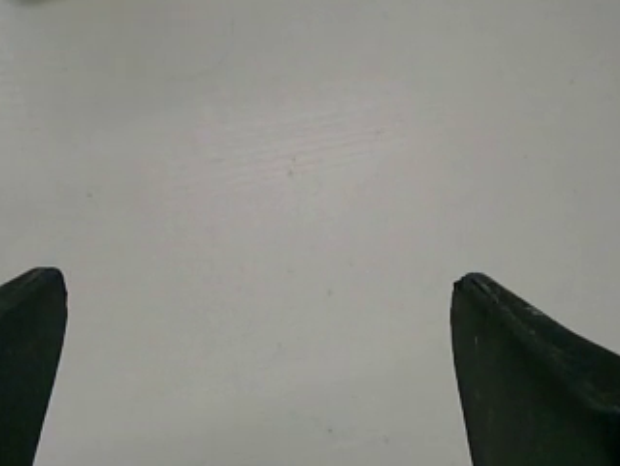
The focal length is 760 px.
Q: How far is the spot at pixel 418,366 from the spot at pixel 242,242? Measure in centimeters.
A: 12.5 centimeters
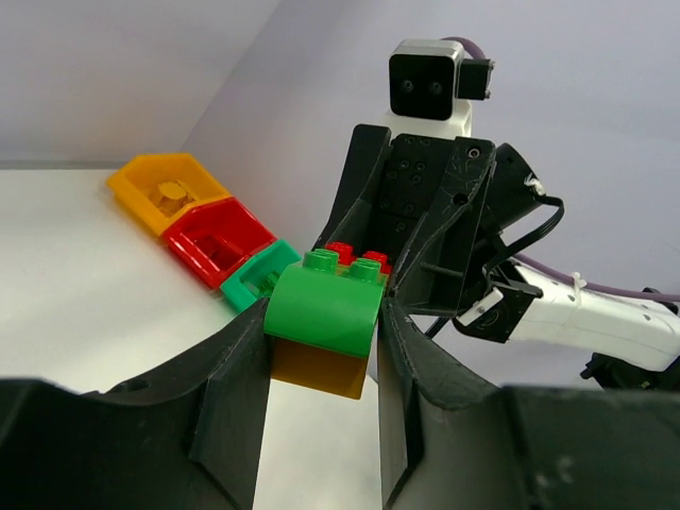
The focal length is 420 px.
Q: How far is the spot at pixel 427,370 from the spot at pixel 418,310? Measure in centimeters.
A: 11.3 centimeters
